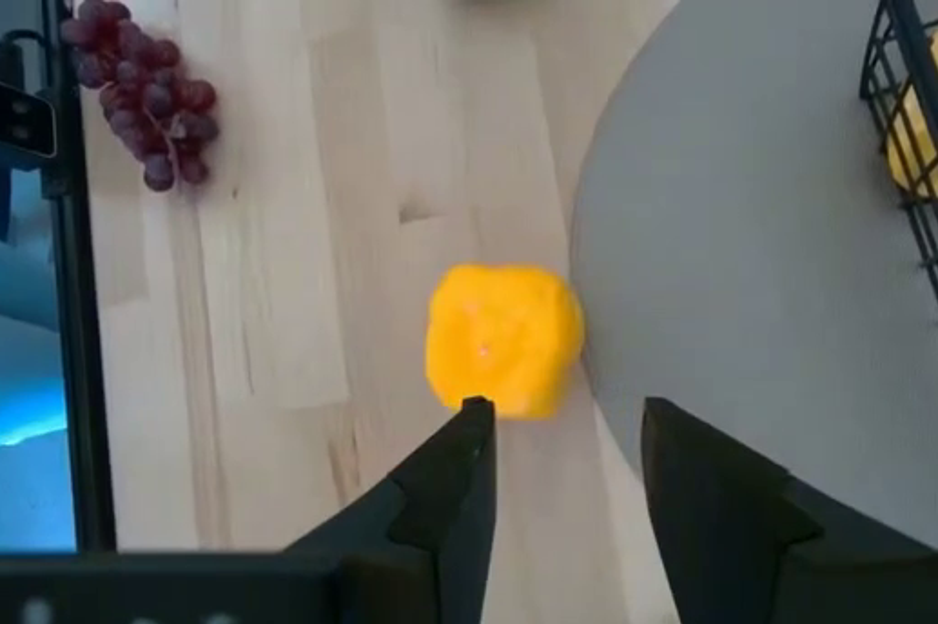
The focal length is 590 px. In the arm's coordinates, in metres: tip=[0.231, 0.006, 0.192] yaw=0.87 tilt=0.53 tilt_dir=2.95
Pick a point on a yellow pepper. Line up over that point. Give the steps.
Yellow pepper: at (503, 340)
Going straight down, the gripper lands at: (629, 400)
Error right in the image ≈ -0.041 m
Error up in the image ≈ 0.024 m
Image right, in the arm's axes = (cos(yaw), sin(yaw)) = (cos(0.87), sin(0.87)) = (0.645, 0.764)
Image up, in the arm's axes = (-sin(yaw), cos(yaw)) = (-0.764, 0.645)
Move = error right × image right + error up × image up = -0.041 × (0.645, 0.764) + 0.024 × (-0.764, 0.645) = (-0.045, -0.016) m
Target = tip + move = (0.231, 0.006) + (-0.045, -0.016) = (0.186, -0.010) m
Distance to move = √((-0.045)² + (-0.016)²) = 0.048 m
Already lined up (within 0.02 m)? 0.048 ≥ 0.02, so no
